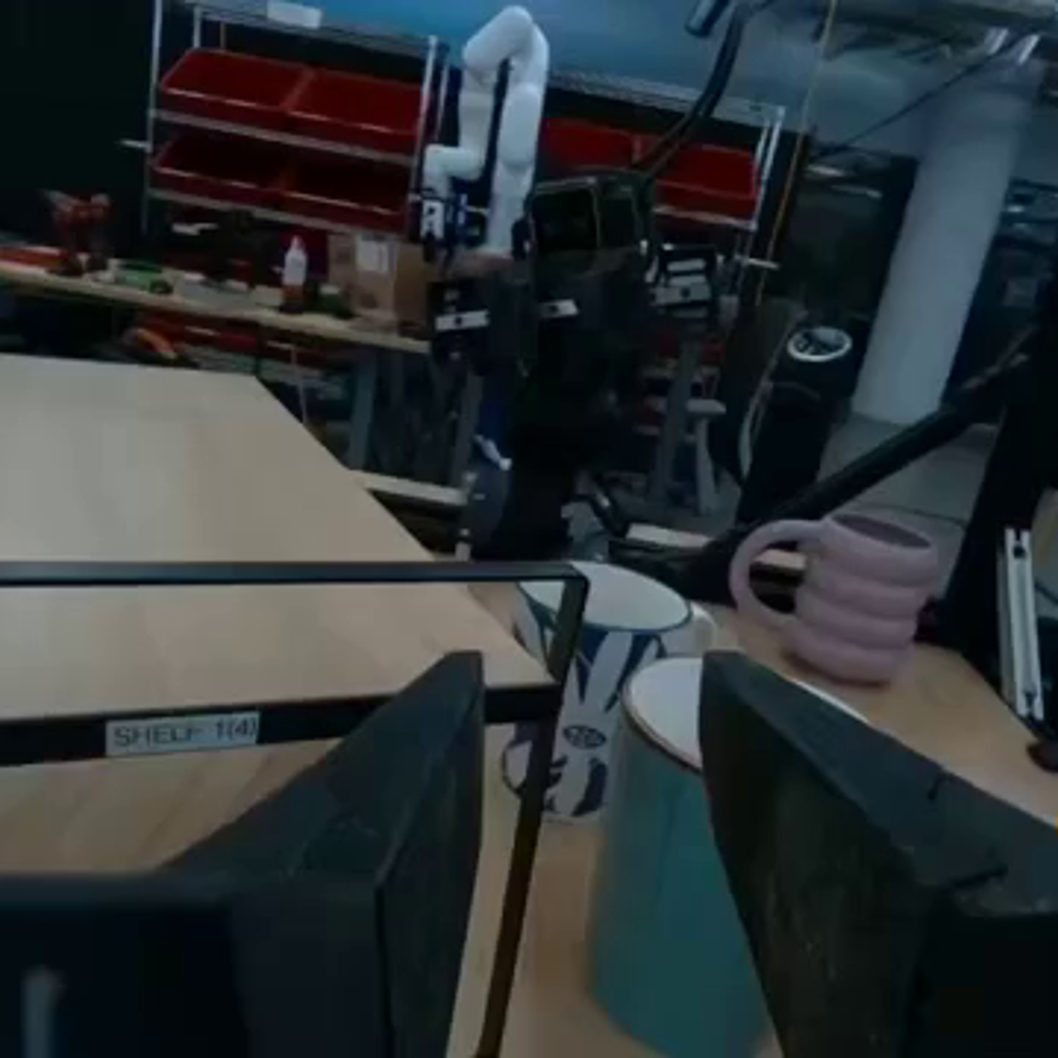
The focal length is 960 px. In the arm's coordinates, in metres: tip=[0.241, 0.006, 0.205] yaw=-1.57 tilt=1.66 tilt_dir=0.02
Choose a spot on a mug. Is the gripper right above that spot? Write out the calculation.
Mug: pixel (642, 627)
Where the gripper would land: below the picture
Error right in the picture ≈ 0.059 m
Error up in the picture ≈ 0.292 m
Picture right, in the arm's axes = (cos(yaw), sin(yaw)) = (cos(-1.57), sin(-1.57)) = (0.001, -1.000)
Picture up, in the arm's axes = (-sin(yaw), cos(yaw)) = (1.000, 0.001)
Move = error right * picture right + error up * picture up = 0.059 * (0.001, -1.000) + 0.292 * (1.000, 0.001) = (0.292, -0.059) m
Target = tip + move = (0.241, 0.006) + (0.292, -0.059) = (0.533, -0.053) m
Distance to move = sqrt(0.292^2 + (-0.059)^2) = 0.298 m
Lined up (within 0.02 m)? 0.298 >= 0.02, so no
